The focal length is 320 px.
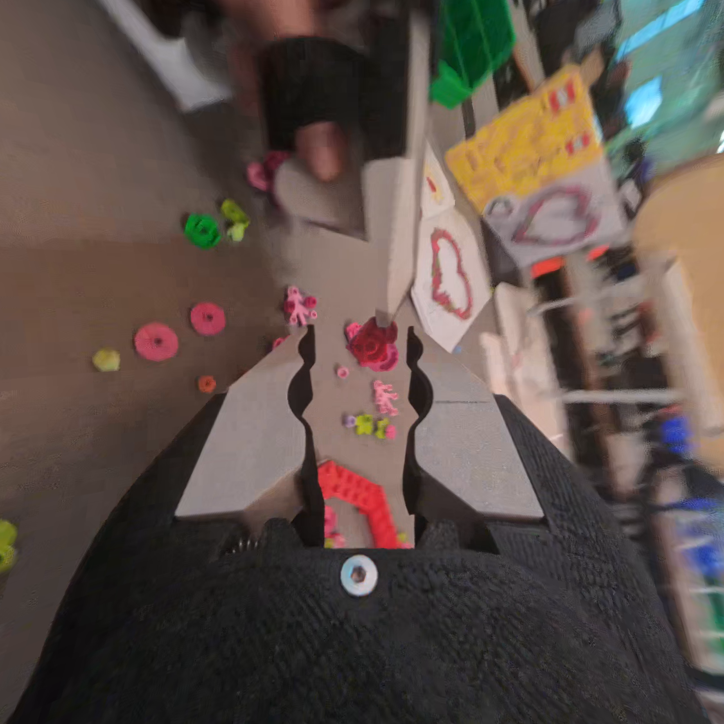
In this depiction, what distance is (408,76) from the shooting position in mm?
91

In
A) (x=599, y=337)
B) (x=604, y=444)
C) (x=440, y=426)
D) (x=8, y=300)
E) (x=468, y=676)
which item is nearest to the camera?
(x=468, y=676)

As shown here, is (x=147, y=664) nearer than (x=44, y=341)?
Yes

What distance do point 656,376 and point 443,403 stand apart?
2.837 metres

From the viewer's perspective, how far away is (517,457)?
75 mm

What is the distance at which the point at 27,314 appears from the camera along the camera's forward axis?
4.37 inches

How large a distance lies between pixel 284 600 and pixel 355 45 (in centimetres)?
15.1

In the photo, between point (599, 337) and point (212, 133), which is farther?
point (599, 337)

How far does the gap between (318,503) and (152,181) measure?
17.9cm

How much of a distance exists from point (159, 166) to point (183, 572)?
0.173 metres

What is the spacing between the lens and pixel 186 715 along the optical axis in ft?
0.126

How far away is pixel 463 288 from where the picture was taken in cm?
35.2

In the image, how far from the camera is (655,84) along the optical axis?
4411 mm

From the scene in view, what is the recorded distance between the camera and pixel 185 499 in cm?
6.6

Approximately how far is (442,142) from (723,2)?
7408 mm

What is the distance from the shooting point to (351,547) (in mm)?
190

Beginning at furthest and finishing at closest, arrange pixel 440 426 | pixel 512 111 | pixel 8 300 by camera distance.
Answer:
pixel 512 111 > pixel 8 300 > pixel 440 426

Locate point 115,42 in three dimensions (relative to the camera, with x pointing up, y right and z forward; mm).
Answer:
(148, -114, 143)

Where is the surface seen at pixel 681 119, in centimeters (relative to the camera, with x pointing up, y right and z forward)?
(355.9, 470.4, 455.5)

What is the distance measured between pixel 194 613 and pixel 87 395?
10.9cm

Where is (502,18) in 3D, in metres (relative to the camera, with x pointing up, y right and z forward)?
(0.337, 0.138, 0.302)

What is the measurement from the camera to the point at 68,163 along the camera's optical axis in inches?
4.92

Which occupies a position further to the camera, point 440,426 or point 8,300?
point 8,300
